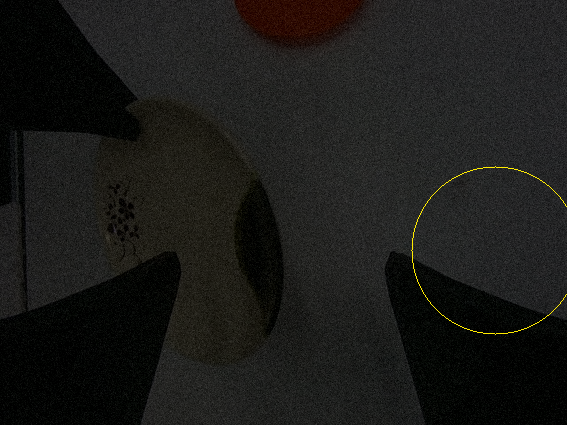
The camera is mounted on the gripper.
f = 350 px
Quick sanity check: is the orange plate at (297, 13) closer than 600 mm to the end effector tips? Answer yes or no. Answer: yes
